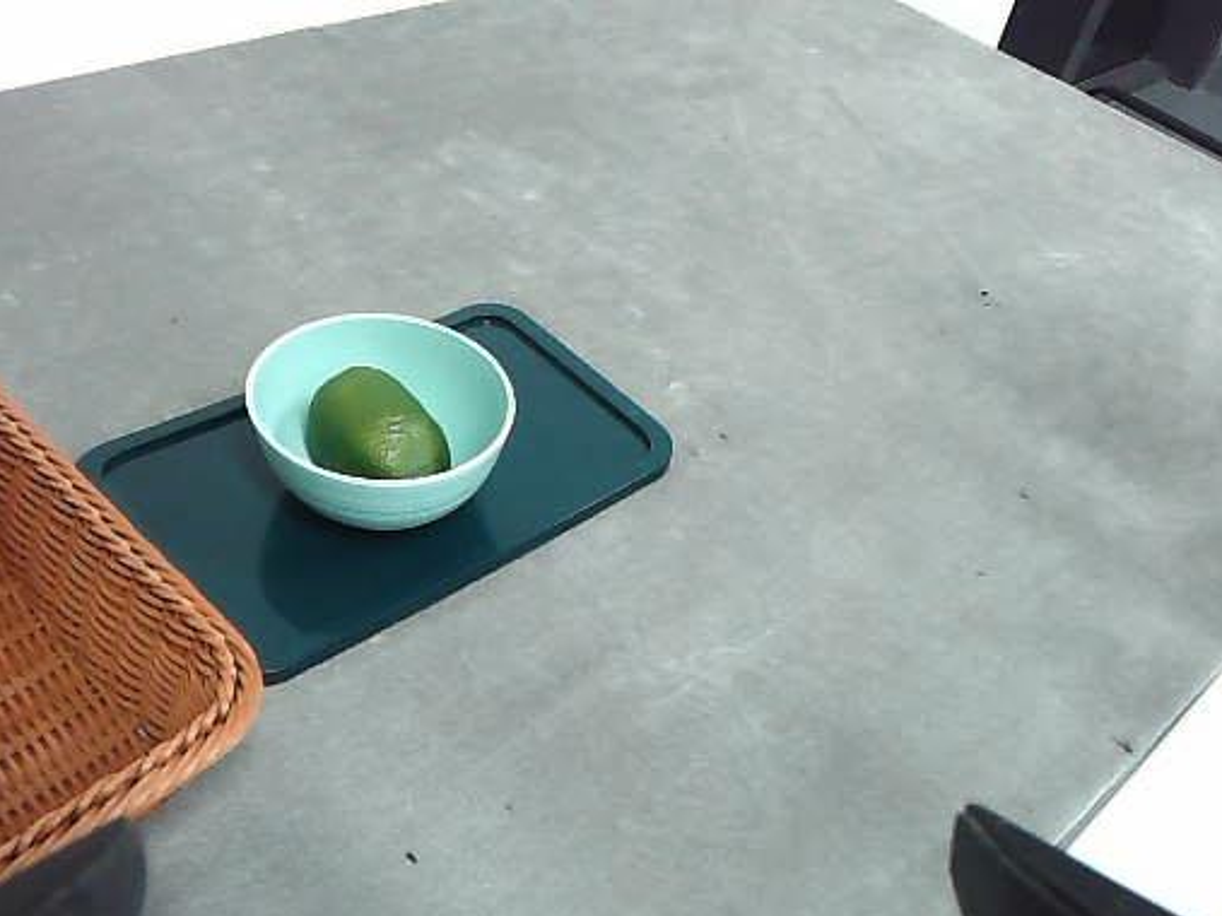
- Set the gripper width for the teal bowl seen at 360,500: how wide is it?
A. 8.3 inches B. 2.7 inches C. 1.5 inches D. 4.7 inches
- D
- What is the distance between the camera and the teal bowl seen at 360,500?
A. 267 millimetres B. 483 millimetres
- B
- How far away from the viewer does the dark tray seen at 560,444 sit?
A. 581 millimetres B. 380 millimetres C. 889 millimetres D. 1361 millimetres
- A
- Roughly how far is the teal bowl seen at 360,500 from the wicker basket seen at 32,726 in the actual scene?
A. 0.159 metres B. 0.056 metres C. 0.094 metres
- A
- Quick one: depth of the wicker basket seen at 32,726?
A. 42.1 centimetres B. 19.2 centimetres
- A
